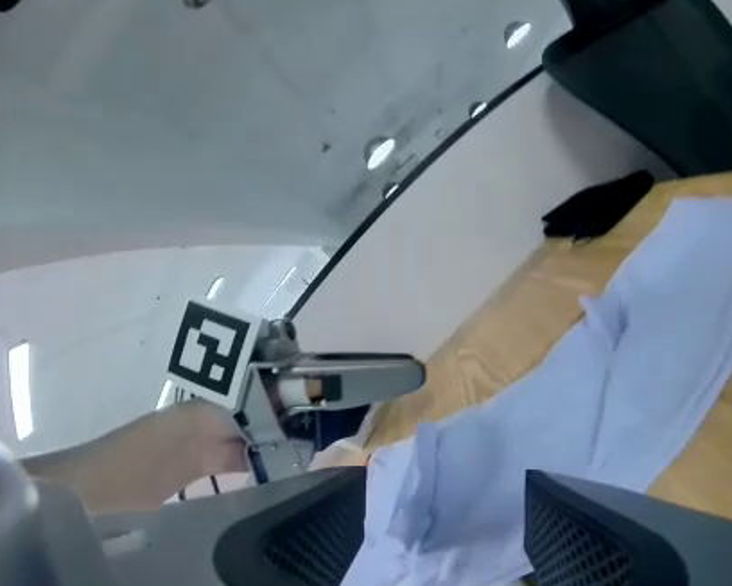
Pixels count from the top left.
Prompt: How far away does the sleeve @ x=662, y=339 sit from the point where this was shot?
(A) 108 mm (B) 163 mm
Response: (A) 108 mm

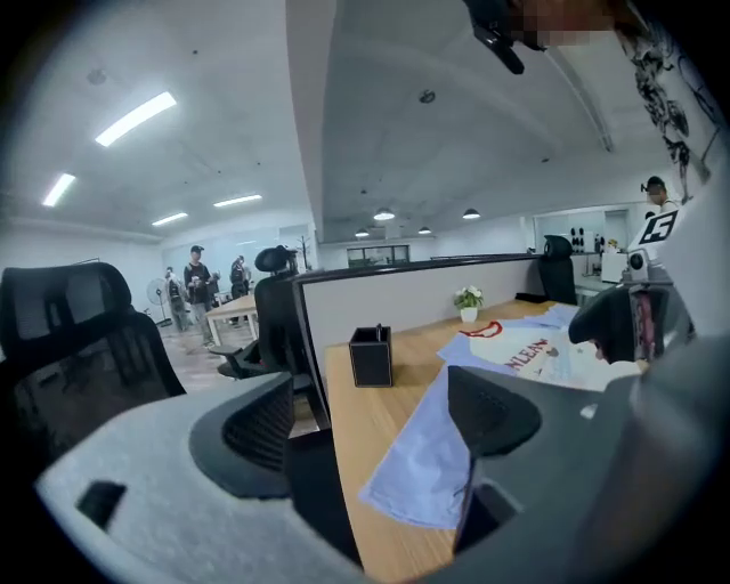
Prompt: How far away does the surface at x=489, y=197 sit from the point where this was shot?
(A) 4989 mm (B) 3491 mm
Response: (A) 4989 mm

